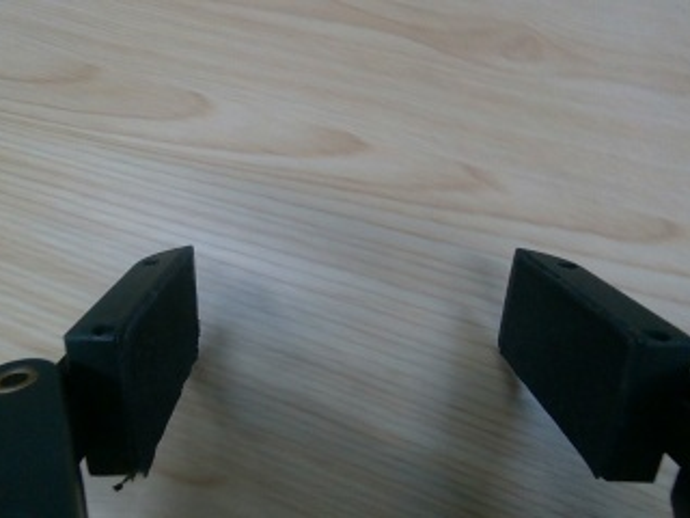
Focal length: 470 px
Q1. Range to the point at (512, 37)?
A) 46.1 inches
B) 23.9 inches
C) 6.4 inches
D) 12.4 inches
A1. C

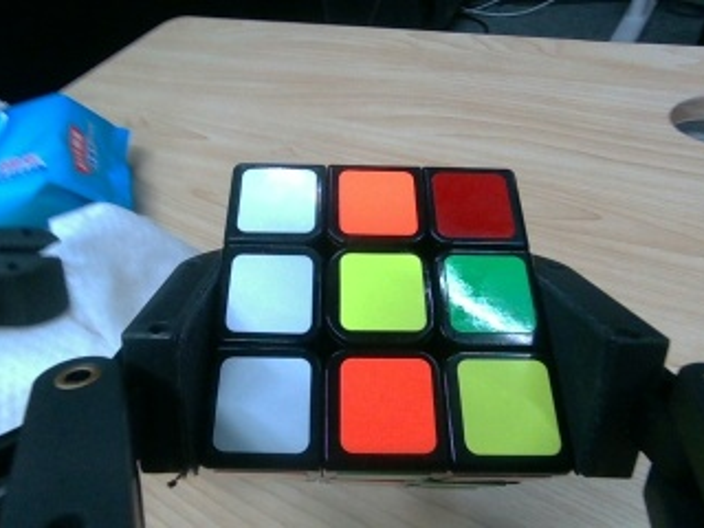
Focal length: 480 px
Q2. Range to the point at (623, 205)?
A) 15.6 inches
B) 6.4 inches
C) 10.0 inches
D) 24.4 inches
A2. C

